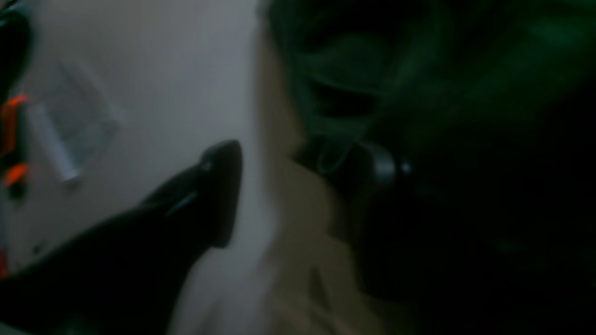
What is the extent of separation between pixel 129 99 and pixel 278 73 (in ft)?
0.56

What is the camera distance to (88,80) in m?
0.28

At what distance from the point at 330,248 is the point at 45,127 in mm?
376

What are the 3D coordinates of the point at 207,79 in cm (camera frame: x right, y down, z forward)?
(-8.5, -8.1, 22.6)

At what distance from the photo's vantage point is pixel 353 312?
179 mm

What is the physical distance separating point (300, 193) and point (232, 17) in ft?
0.53

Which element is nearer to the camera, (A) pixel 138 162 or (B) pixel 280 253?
(B) pixel 280 253

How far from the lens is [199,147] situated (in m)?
0.23

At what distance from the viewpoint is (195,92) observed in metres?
0.23

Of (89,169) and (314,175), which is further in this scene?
(89,169)

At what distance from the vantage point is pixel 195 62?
9.06 inches

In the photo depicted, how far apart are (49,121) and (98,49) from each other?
4.53 inches

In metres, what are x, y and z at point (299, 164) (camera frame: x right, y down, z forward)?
(-0.003, -0.005, 0.194)

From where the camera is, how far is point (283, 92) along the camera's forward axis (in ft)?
0.65

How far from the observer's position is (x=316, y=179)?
18.9 centimetres

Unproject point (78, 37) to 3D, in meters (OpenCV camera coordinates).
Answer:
(-0.260, -0.154, 0.288)

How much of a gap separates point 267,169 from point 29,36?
0.40m

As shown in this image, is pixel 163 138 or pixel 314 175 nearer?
pixel 314 175

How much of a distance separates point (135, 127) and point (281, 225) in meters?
0.19

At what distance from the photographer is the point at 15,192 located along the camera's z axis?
1.112 ft

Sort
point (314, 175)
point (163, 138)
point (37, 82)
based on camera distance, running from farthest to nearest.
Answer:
point (37, 82), point (163, 138), point (314, 175)

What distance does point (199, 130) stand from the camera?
0.23m

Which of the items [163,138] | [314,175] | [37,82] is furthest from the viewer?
[37,82]
